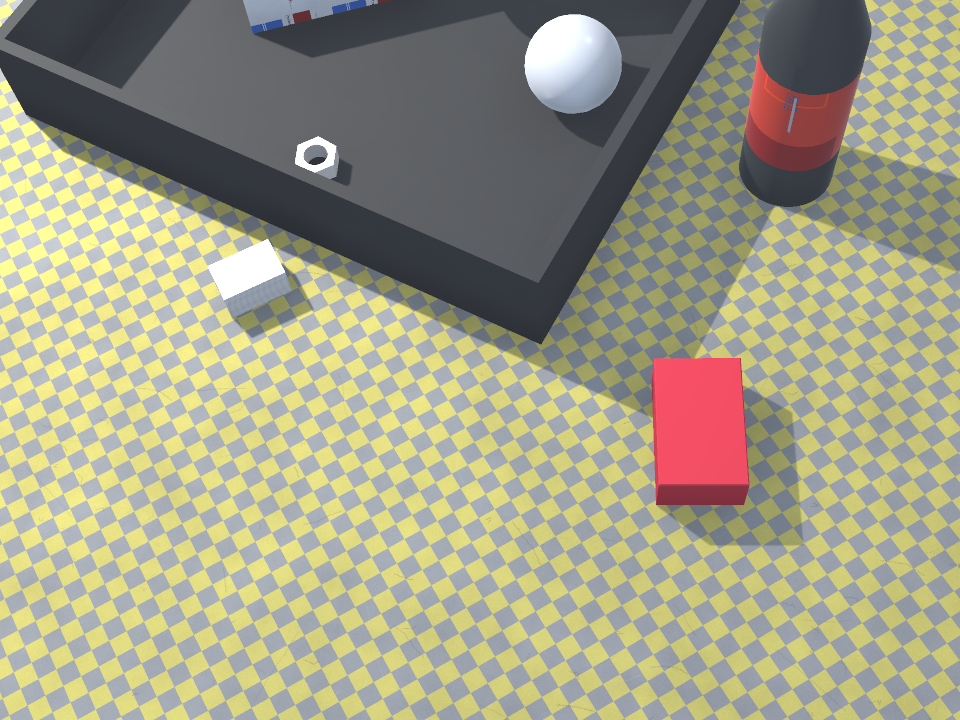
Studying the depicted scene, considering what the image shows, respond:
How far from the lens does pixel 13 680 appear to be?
80.1 cm

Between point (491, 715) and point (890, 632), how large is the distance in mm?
224

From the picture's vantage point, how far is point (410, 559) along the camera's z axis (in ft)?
2.69

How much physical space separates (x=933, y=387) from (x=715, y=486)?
15.7cm

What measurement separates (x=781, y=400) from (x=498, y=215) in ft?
0.71

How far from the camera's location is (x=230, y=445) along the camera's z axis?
860mm

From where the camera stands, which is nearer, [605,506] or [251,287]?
[605,506]

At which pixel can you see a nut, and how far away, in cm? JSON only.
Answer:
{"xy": [318, 150], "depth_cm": 94.4}

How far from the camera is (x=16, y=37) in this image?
93.0cm

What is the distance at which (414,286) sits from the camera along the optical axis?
2.955 ft

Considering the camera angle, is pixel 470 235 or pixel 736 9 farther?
pixel 736 9

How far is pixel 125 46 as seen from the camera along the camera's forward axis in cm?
100.4

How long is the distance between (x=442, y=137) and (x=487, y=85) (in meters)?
0.05

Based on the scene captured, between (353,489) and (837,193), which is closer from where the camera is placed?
(353,489)

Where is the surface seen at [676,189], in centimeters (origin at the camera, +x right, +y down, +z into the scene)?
(12.7, -11.0, 92.5)

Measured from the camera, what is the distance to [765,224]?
0.91 metres

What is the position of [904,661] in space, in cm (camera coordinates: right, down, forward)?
(23.1, 16.4, 77.6)

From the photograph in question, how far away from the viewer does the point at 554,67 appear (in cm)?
90.6
